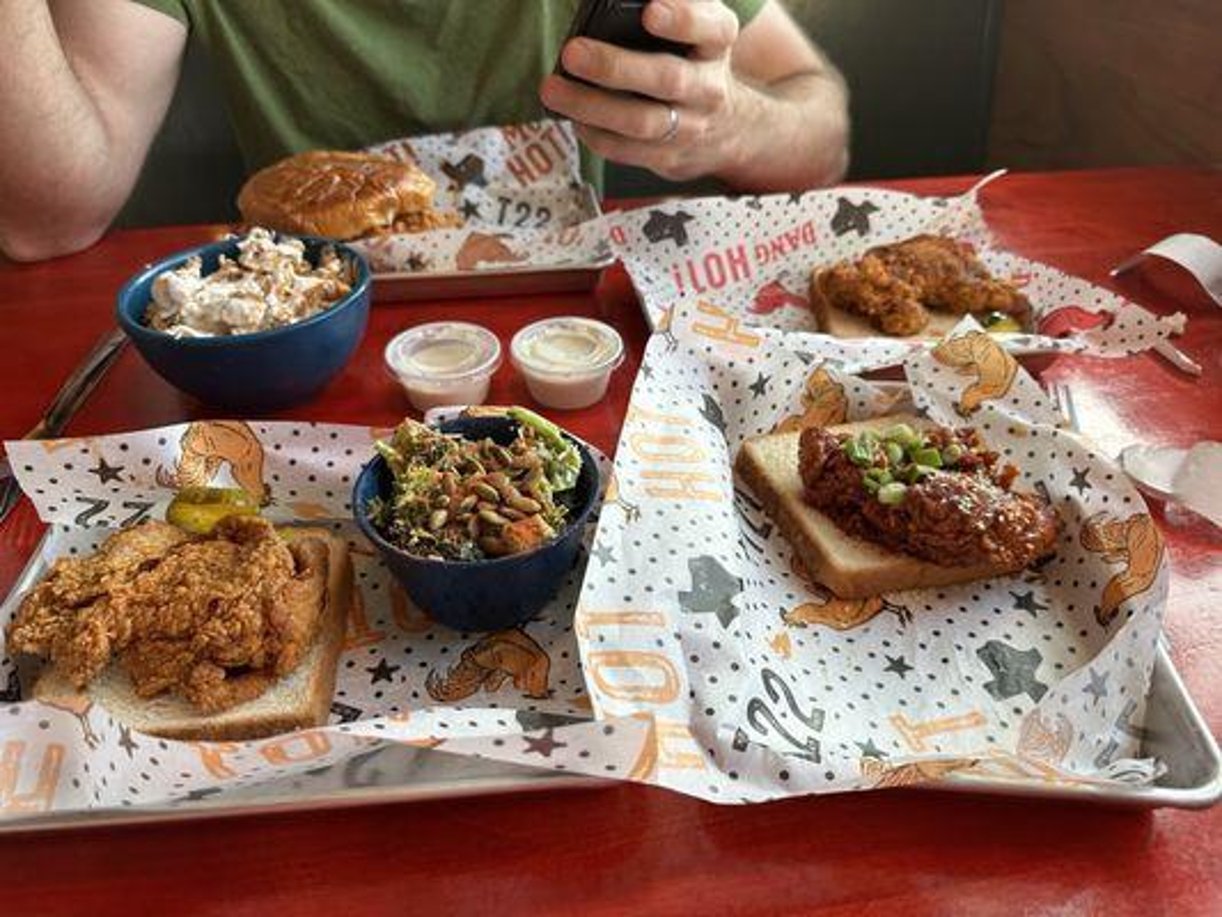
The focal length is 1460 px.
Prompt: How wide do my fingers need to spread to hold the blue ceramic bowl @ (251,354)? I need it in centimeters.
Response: 11.7

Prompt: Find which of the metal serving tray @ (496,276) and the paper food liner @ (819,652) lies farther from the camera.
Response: metal serving tray

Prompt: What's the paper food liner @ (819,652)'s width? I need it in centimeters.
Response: 25.3

